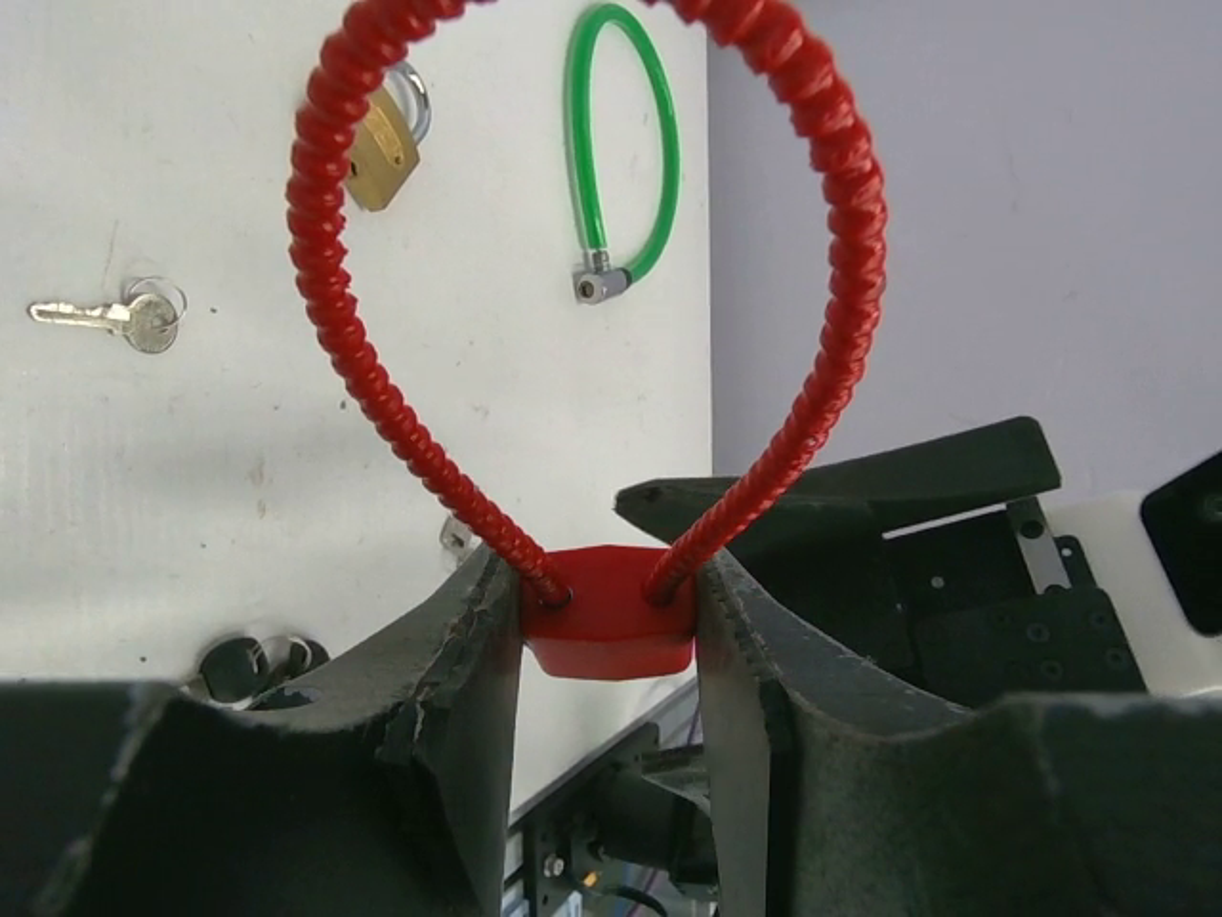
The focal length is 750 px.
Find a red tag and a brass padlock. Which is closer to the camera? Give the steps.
Red tag: at (608, 635), depth ≈ 13.2 cm
Brass padlock: at (384, 153), depth ≈ 32.6 cm
Compare the depths: 13.2 < 32.6
Closer to the camera: red tag
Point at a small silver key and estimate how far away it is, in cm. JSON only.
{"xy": [146, 319], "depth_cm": 24.7}
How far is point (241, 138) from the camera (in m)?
0.281
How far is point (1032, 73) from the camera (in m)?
0.680
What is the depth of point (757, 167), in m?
0.789
